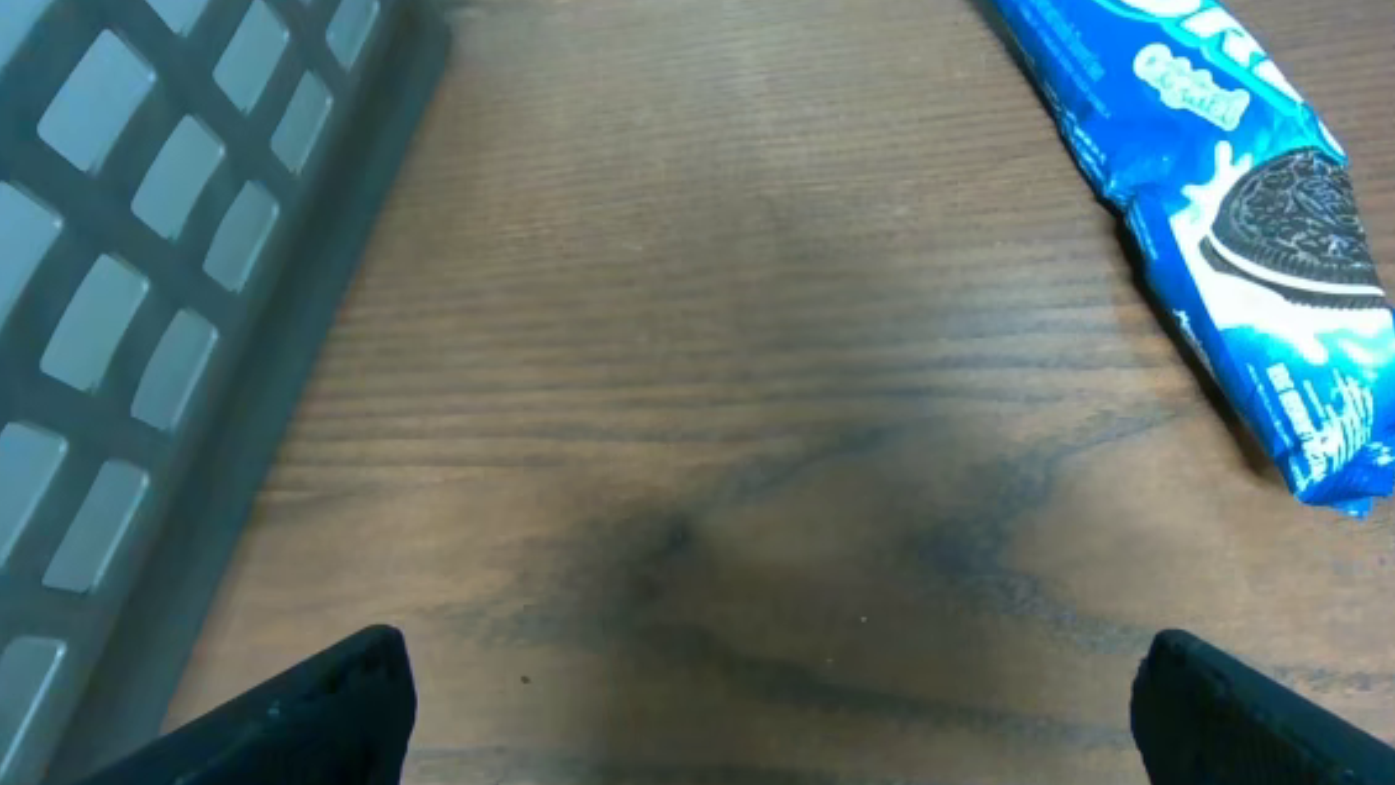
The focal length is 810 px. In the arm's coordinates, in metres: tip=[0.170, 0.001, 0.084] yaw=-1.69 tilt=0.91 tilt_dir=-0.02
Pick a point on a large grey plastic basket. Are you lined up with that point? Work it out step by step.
Large grey plastic basket: at (203, 75)
Spot straight below the gripper: (813, 718)
Gap right in the image ≈ -0.121 m
Gap up in the image ≈ 0.122 m
Image right, in the arm's axes = (cos(yaw), sin(yaw)) = (cos(-1.69), sin(-1.69)) = (-0.119, -0.993)
Image up, in the arm's axes = (-sin(yaw), cos(yaw)) = (0.993, -0.119)
Move = gap right × image right + gap up × image up = -0.121 × (-0.119, -0.993) + 0.122 × (0.993, -0.119) = (0.136, 0.106) m
Goal = tip + move = (0.170, 0.001) + (0.136, 0.106) = (0.306, 0.107) m
Length of the move = √(0.136² + 0.106²) = 0.172 m
Lined up (within 0.02 m)? 0.172 ≥ 0.02, so no
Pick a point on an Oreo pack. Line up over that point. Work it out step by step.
Oreo pack: at (1208, 151)
Spot straight below the gripper: (813, 718)
Gap right in the image ≈ 0.102 m
Gap up in the image ≈ 0.127 m
Image right, in the arm's axes = (cos(yaw), sin(yaw)) = (cos(-1.69), sin(-1.69)) = (-0.119, -0.993)
Image up, in the arm's axes = (-sin(yaw), cos(yaw)) = (0.993, -0.119)
Move = gap right × image right + gap up × image up = 0.102 × (-0.119, -0.993) + 0.127 × (0.993, -0.119) = (0.114, -0.116) m
Goal = tip + move = (0.170, 0.001) + (0.114, -0.116) = (0.284, -0.115) m
Length of the move = √(0.114² + (-0.116)²) = 0.163 m
Lined up before moving (within 0.02 m)? 0.163 ≥ 0.02, so no
